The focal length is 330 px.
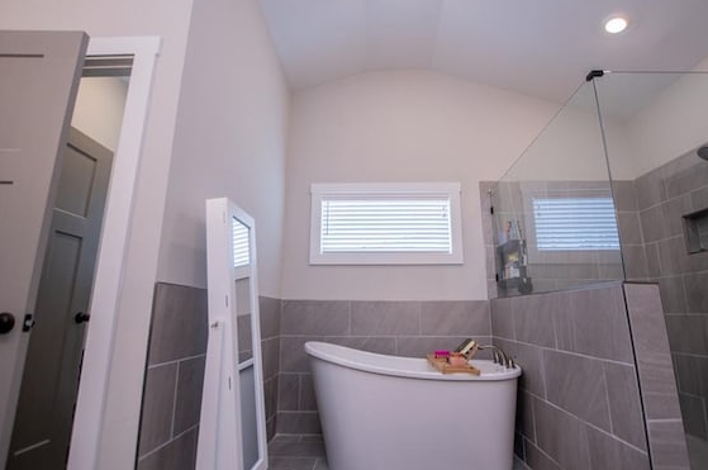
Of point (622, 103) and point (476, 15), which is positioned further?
point (476, 15)

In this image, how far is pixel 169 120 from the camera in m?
1.33

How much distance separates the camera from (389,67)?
3055 millimetres

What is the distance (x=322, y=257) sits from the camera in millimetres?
2716

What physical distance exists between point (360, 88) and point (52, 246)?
2.54 m

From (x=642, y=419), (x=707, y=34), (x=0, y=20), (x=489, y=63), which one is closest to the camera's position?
(x=642, y=419)

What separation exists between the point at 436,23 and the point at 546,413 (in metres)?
2.73

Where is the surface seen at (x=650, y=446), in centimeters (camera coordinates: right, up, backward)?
(103, -74, -111)

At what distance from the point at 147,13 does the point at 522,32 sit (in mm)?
2356

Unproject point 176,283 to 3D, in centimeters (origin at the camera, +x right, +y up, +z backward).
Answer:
(-69, -19, -131)

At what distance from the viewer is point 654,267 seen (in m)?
2.03

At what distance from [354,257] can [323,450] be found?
1.35 meters

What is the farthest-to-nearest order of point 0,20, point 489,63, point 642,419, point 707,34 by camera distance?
point 489,63 > point 707,34 > point 0,20 > point 642,419

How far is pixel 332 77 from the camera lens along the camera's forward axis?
10.1ft

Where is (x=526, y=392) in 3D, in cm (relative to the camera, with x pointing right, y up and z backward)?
(104, -94, -193)

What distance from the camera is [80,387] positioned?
1121mm

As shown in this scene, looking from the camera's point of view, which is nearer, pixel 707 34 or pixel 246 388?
pixel 246 388

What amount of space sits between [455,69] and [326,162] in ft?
4.74

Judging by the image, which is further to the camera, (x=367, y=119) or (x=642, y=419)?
(x=367, y=119)

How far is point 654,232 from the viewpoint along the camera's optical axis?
2.15 meters

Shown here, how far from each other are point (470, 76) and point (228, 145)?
2.31m

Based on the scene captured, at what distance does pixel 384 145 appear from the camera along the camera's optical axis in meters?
2.91

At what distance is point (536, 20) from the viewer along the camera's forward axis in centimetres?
222
